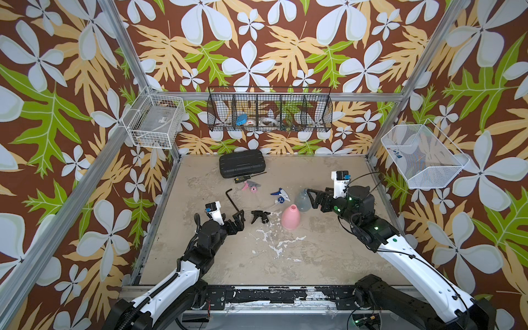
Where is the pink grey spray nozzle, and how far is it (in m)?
(253, 186), 1.069 m
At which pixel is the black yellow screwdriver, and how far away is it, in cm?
(241, 179), 109.7 cm
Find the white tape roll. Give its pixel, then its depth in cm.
(269, 121), 100.5 cm
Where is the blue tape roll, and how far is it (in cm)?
(240, 119), 98.9 cm
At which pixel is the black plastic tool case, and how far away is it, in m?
(244, 162), 1.114 m
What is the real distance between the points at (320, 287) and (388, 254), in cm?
38.2
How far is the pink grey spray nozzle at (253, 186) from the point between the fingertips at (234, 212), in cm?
25.6
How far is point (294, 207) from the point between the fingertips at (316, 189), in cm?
14.1
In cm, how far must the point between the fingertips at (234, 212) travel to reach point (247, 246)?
18.1
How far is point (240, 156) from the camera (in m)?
1.150
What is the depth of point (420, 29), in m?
0.769
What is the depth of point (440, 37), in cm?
75.7
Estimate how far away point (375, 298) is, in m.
0.624
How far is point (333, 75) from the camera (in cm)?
89.5
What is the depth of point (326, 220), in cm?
96.5
